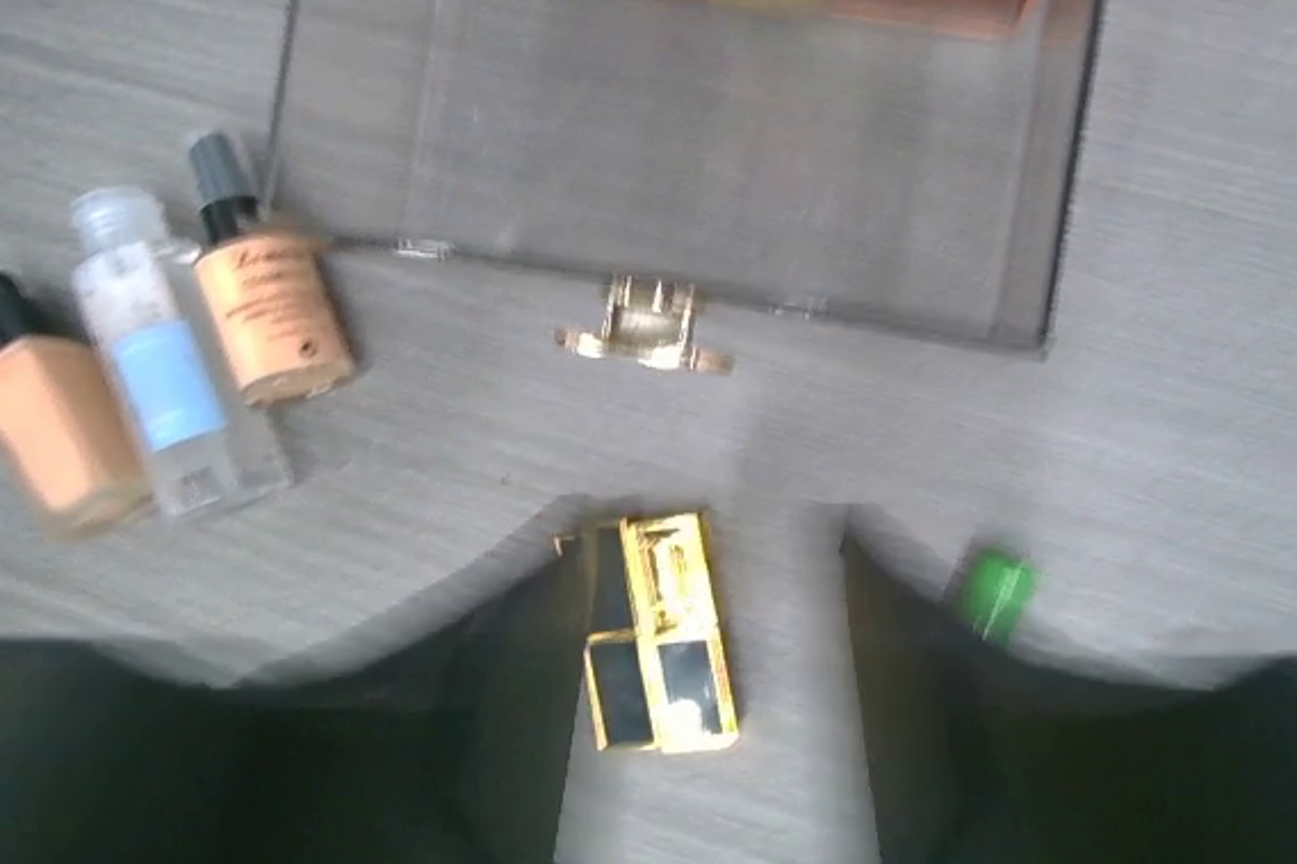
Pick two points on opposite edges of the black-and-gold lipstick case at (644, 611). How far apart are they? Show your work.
Real size: about 7.6 cm
Edge pixels: (629, 517), (667, 751)
Size in the image = sqrt((667 - 629)^2 + (751 - 517)^2) = 237 px
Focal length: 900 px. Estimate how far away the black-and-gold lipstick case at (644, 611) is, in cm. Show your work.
Distance from the camera = focal length * real size / size in the image = 900 * 7.6 / 237 = 28.9 cm
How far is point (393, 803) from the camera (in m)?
0.062
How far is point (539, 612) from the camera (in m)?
0.105
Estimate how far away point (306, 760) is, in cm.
5.0
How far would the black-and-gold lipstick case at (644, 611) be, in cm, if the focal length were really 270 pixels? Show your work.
Distance from the camera = focal length * real size / size in the image = 270 * 7.6 / 237 = 8.7 cm
